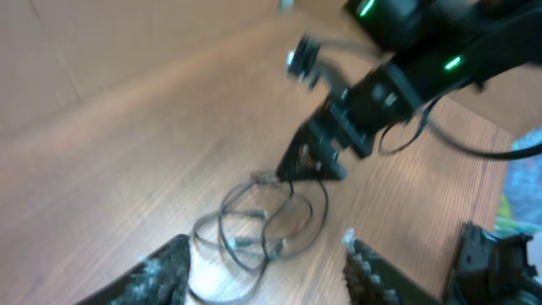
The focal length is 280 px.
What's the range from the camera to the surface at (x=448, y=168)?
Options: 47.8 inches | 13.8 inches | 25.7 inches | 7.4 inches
25.7 inches
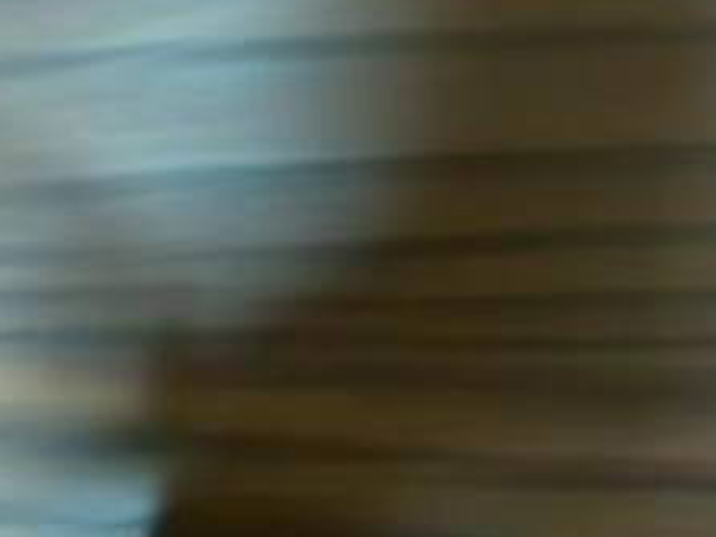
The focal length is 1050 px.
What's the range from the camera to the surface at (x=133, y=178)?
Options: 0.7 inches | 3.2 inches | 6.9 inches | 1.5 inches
3.2 inches
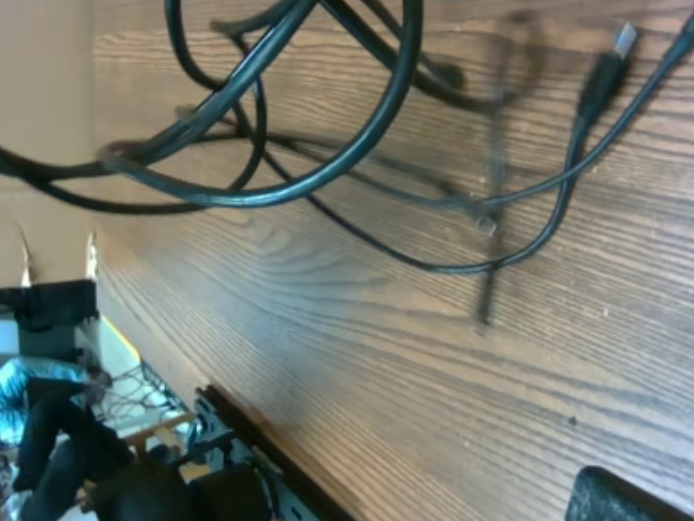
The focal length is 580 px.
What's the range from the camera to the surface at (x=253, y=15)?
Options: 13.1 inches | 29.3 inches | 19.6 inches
19.6 inches
